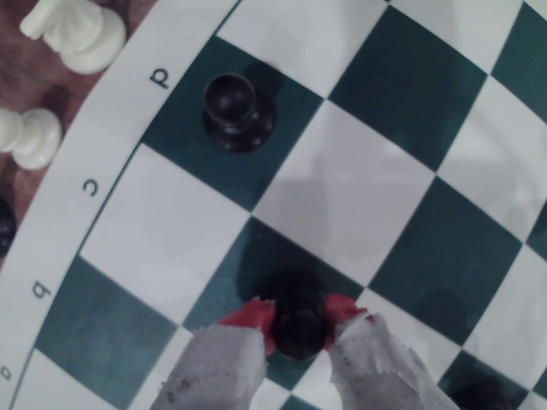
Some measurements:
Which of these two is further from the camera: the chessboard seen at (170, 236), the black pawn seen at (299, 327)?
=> The chessboard.
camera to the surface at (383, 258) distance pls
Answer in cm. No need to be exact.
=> 12 centimeters.
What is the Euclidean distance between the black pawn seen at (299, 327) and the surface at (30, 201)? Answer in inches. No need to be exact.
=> 3 inches.
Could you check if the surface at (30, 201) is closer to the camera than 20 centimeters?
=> Yes.
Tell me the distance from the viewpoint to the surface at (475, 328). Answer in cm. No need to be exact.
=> 12 centimeters.
